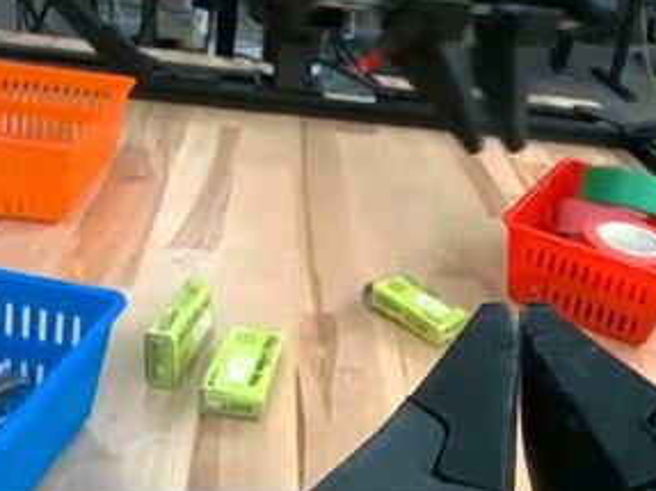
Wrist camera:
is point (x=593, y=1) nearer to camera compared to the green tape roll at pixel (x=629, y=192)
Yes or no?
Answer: yes
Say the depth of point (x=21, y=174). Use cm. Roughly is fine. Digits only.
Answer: 48
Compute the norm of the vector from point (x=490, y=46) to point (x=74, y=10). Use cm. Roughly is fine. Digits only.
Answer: 45
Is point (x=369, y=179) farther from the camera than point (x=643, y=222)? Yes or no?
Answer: yes
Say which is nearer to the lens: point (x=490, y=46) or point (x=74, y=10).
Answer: point (x=490, y=46)
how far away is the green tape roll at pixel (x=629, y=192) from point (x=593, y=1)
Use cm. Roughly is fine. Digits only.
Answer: 15
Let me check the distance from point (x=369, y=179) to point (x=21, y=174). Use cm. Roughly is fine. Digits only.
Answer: 26
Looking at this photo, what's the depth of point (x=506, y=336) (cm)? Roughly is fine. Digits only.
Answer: 9
